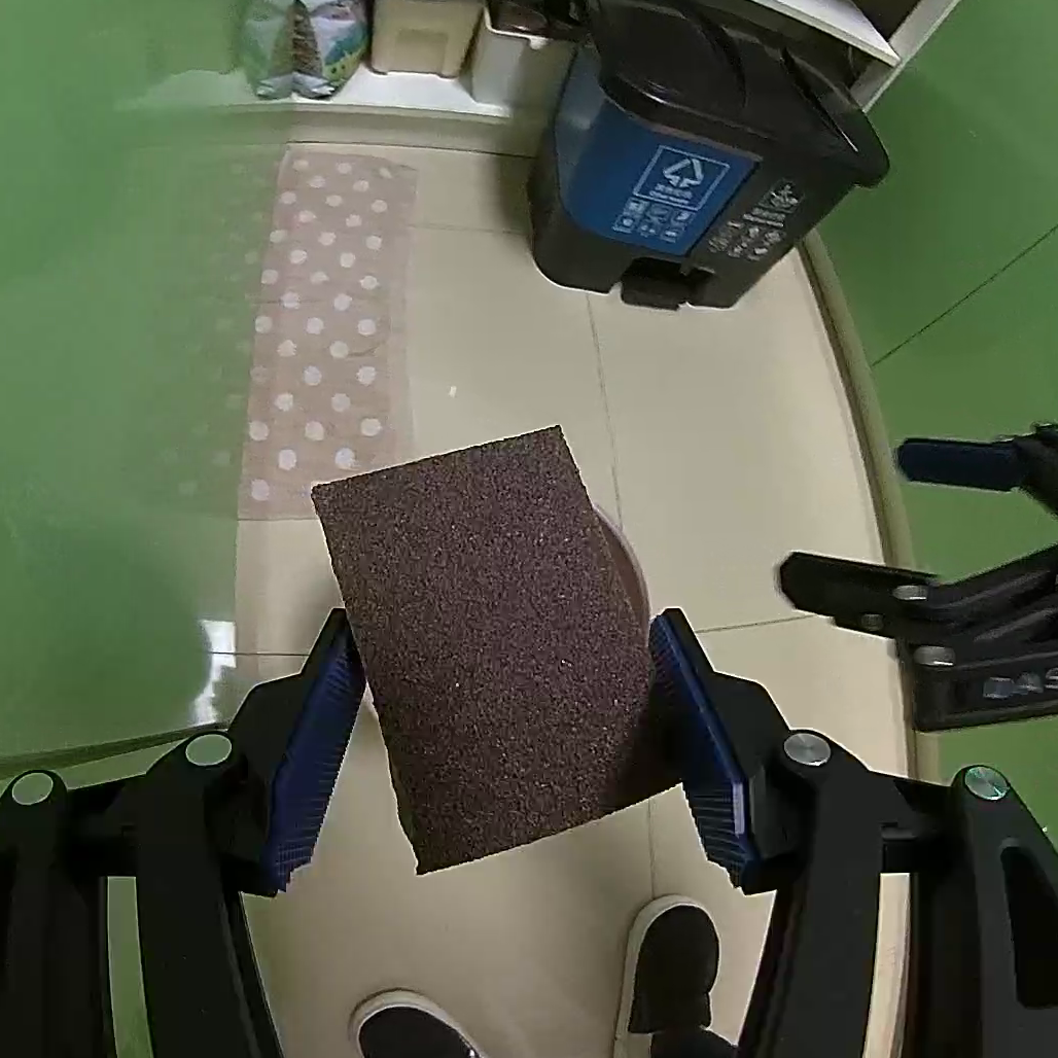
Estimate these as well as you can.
**Question:** Can I get the width of the brown sponge block? Measure in cm.
**Answer:** The brown sponge block: about 4.7 cm.

**Question:** The brown sponge block is how far from the camera? Measure in cm.
**Answer:** The depth is 10.4 cm.

